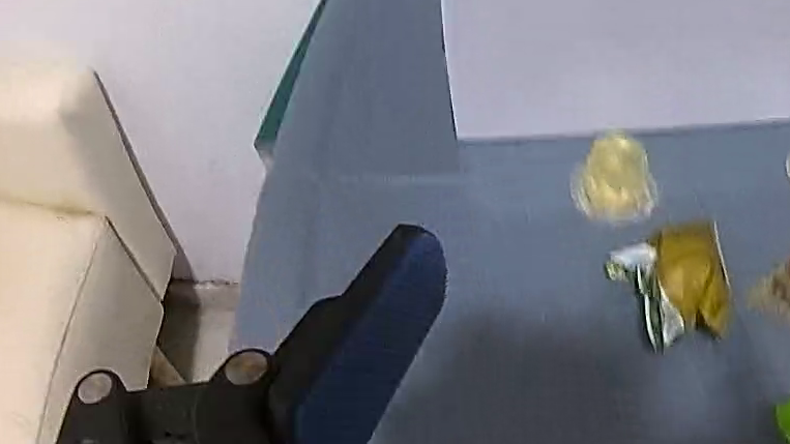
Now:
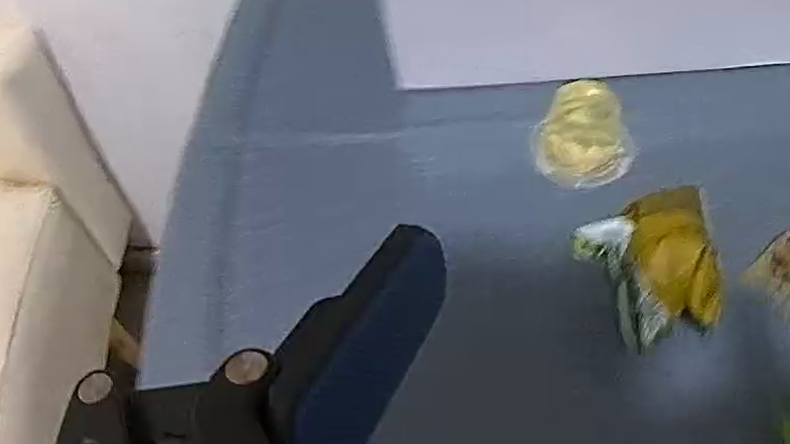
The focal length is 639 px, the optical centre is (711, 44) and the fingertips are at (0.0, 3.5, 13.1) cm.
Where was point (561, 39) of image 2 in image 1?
[597, 100]
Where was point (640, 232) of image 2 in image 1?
[661, 255]
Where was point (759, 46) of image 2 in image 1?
[765, 102]
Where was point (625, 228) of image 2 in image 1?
[650, 253]
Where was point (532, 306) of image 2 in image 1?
[569, 317]
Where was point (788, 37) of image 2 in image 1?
out of view
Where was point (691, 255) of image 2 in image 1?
[702, 273]
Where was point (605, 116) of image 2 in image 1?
[634, 164]
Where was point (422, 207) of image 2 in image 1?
[480, 237]
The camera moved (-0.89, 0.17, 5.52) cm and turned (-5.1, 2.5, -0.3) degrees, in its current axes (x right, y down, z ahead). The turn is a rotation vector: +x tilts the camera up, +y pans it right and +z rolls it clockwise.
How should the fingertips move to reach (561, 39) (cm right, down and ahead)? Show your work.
Match in image 1: (597, 100)
Lens distortion: small
Without the rotation = (597, 100) rotated by (5.1, -2.5, 0.3) degrees = (568, 43)
Disparity in x = 568 - 561 = 7 px, too small to triangulate
Estimated depth ~ 29.6 cm
Right of the camera ~ -7.1 cm
Down from the camera ~ -0.2 cm
Offset = (right, down, depth) - fingertips = (-7.1, -0.2, 29.6) - (0.0, 3.5, 13.1) = (-7.1, -3.7, 16.5) cm
Between the fingers? no
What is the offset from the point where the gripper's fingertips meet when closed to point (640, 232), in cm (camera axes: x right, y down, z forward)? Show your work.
Match in image 1: (661, 255)
Lens distortion: too large to triangulate
Estimated depth ~ 21.6 cm
Right of the camera ~ -2.5 cm
Down from the camera ~ 6.6 cm
Offset = (right, down, depth) - fingertips = (-2.5, 6.6, 21.6) - (0.0, 3.5, 13.1) = (-2.5, 3.1, 8.5) cm
Between the fingers? no
